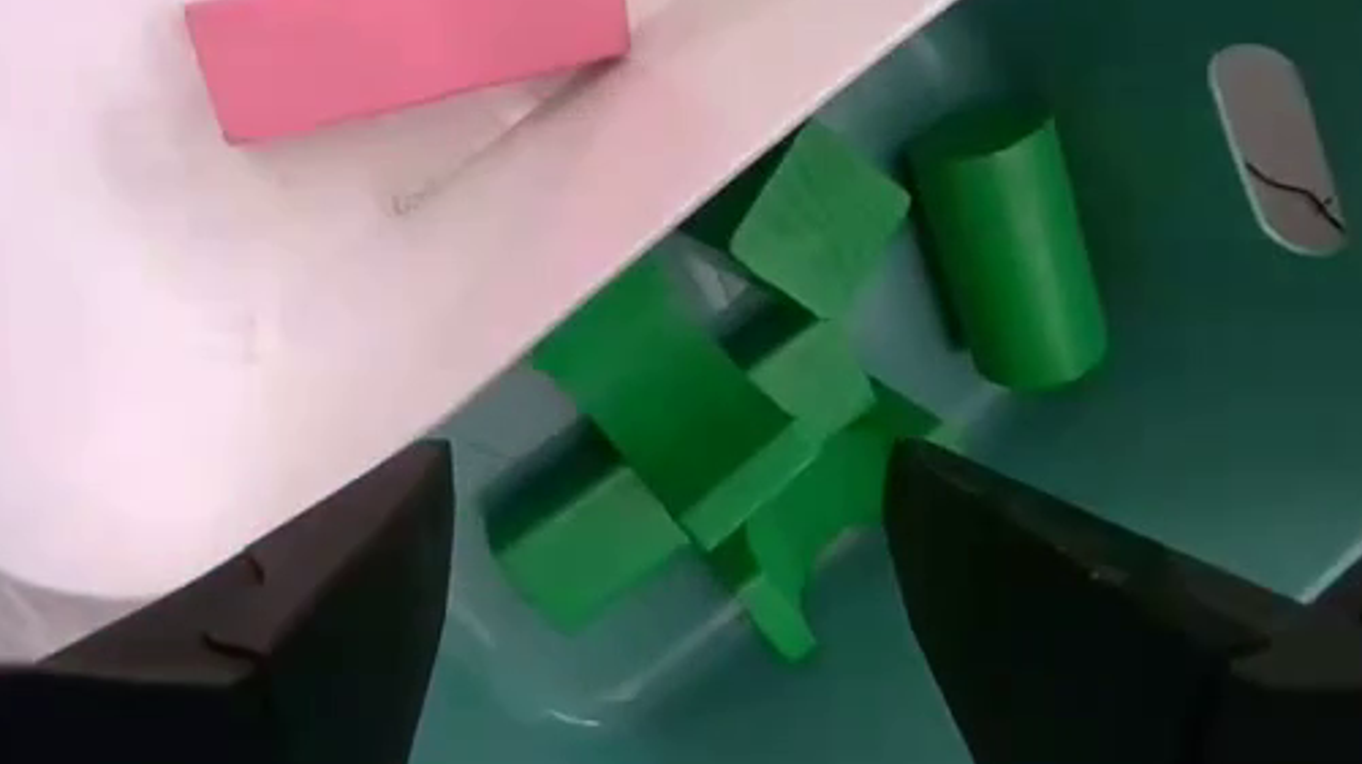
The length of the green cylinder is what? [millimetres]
68
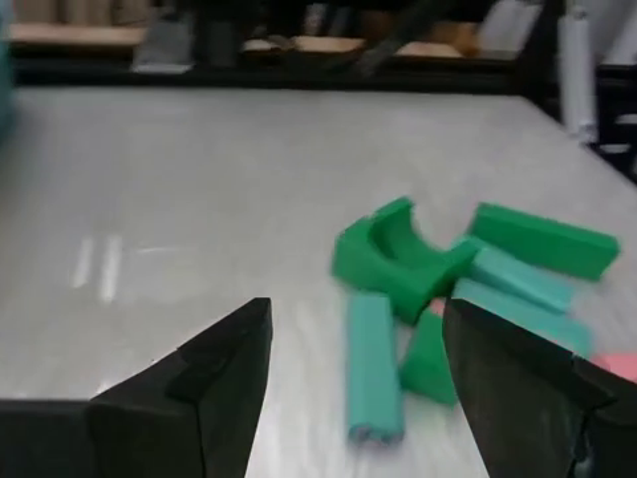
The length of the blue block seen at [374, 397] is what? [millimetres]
73
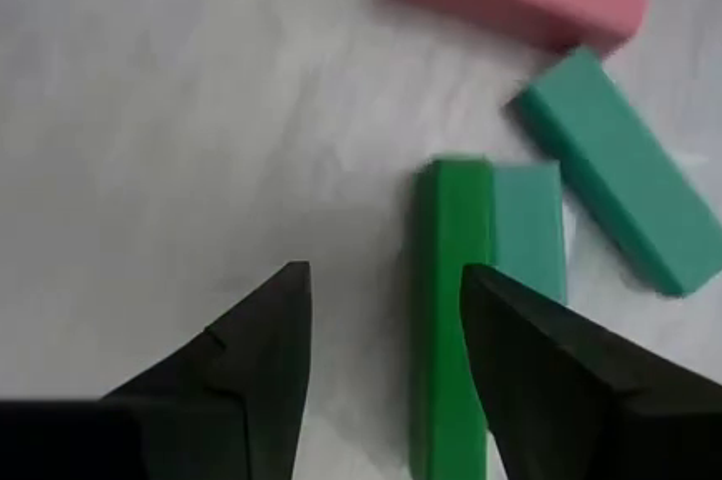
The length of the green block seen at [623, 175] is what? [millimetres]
74
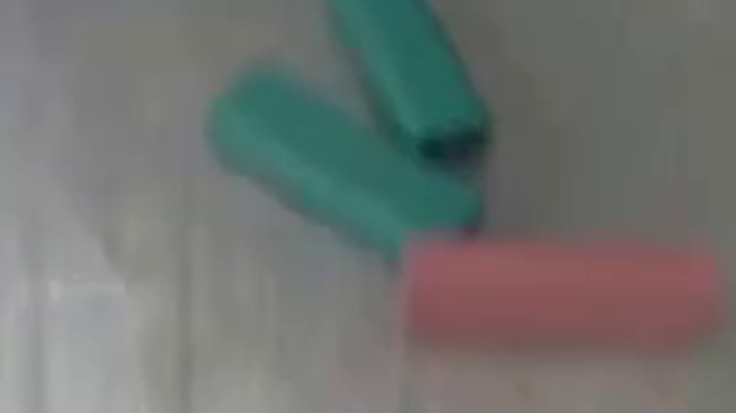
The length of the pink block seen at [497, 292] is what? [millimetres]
76
